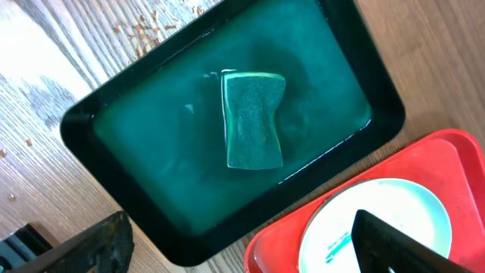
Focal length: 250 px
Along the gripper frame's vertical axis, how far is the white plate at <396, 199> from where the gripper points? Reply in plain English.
In the gripper frame, the vertical correction needed to align with the white plate at <396, 199> is 4.8 inches down.
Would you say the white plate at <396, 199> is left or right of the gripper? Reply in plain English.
To bring the tool in line with the white plate at <396, 199>, nudge it right.
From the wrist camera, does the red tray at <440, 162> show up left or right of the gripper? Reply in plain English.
Relative to my fingers, the red tray at <440, 162> is on my right.
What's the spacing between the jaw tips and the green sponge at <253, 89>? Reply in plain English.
Measured from the fingertips, the green sponge at <253, 89> is 6.0 inches away.
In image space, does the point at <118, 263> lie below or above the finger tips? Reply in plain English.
In the image, the point at <118, 263> is below the finger tips.
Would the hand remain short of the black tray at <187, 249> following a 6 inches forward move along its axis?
nope
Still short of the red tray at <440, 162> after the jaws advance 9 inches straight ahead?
nope
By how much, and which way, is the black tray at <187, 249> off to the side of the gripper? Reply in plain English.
Relative to the jaws, the side-to-side position of the black tray at <187, 249> is 2.4 inches left.
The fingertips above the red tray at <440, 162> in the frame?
Nope.
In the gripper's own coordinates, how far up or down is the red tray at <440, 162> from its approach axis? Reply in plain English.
The up/down move of the end effector in its own frame that lines it up with the red tray at <440, 162> is 3.2 inches down.
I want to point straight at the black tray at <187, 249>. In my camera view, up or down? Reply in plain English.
Aiming the end effector at the black tray at <187, 249> requires, in the camera image, a move down.
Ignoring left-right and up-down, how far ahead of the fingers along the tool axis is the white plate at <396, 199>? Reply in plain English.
The axial distance from the jaws to the white plate at <396, 199> is 6.2 inches.
